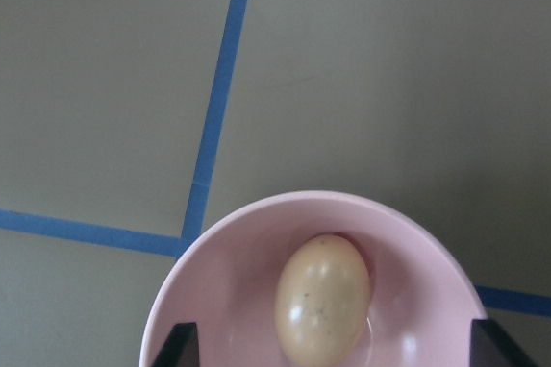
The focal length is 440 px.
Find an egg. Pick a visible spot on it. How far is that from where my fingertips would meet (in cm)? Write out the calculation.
Where the fingertips would meet: pixel (330, 331), depth ≈ 16.0 cm
Egg: pixel (322, 300), depth ≈ 19.3 cm
Ahead = object depth − fingertip depth = 19.3 − 16.0 = 3.3 cm
Right of the fingertips ≈ -0.1 cm
Down from the fingertips ≈ -0.2 cm
Distance = √(ahead² + right² + down²) = √(3.3² + (-0.1)² + (-0.2)²) = 3.3 cm
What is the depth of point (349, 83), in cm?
24.9
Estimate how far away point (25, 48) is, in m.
0.26
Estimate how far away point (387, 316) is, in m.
0.21
